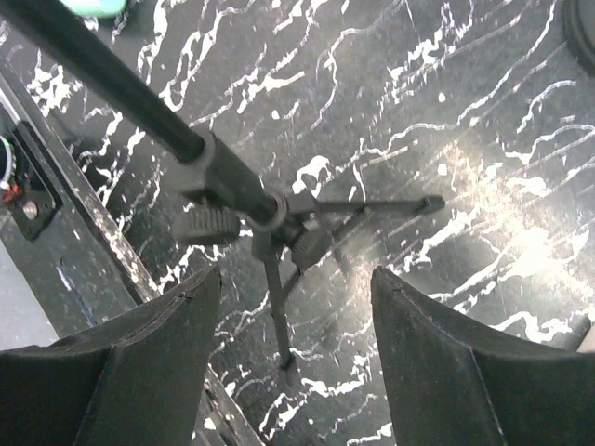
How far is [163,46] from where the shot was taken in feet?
1.116

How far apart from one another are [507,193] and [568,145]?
0.143 ft

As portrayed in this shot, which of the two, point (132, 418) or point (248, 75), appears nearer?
point (132, 418)

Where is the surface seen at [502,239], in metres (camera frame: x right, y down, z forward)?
(0.133, 0.008, 0.235)

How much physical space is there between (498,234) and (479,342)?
18.8 cm

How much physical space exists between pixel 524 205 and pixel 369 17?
0.561 ft

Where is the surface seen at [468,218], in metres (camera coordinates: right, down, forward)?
(0.114, -0.005, 0.243)

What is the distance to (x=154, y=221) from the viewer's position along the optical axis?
35.0 cm

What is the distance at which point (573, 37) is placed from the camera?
21.2 cm

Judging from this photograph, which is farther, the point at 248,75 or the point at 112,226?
the point at 112,226

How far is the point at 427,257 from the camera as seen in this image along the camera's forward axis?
25.3 cm

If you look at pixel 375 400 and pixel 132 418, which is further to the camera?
pixel 375 400

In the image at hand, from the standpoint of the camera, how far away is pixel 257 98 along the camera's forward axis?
30.3 cm

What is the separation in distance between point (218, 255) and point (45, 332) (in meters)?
0.265

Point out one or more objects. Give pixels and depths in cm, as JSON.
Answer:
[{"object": "tripod hub", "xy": [269, 217], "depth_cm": 16.8}]

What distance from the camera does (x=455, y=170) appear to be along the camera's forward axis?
245 millimetres

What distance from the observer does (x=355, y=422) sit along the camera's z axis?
10.91 inches

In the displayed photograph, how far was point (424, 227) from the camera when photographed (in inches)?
9.99
